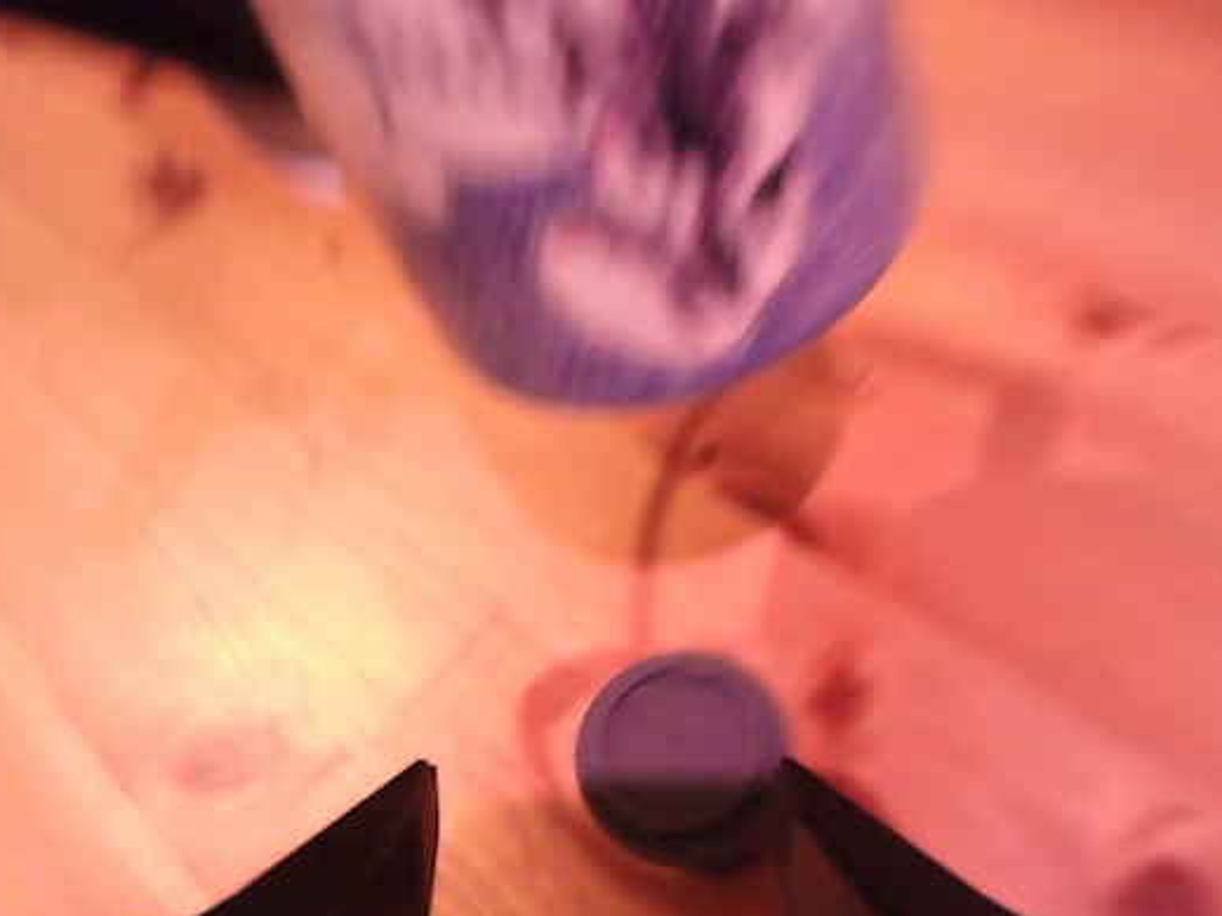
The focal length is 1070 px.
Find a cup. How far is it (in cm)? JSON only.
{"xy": [596, 189], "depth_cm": 12.4}
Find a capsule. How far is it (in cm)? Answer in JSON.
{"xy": [681, 747], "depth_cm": 18.0}
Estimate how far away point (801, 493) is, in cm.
24.7
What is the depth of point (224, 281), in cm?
33.8
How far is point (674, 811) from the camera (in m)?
0.176
